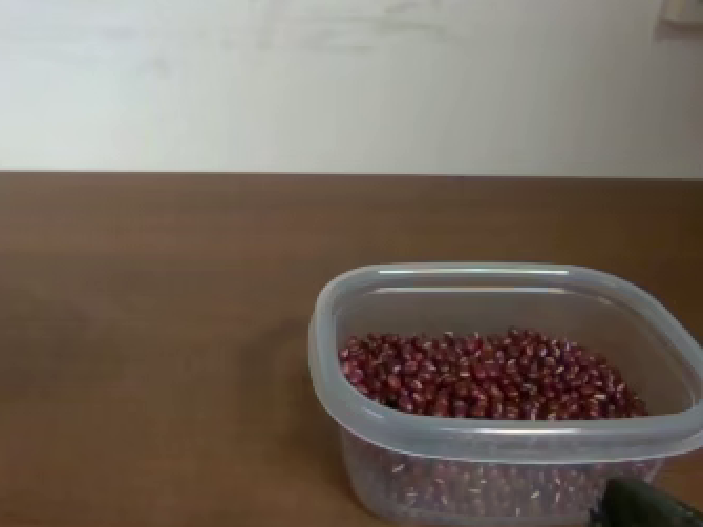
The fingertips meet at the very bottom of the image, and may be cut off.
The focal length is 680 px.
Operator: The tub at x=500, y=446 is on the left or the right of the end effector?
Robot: That's right.
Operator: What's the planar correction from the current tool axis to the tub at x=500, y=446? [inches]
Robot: The gripper should go 3.1 in right and 3.6 in down.
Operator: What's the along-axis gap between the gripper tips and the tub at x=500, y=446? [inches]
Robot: Around 4.7 in forward.
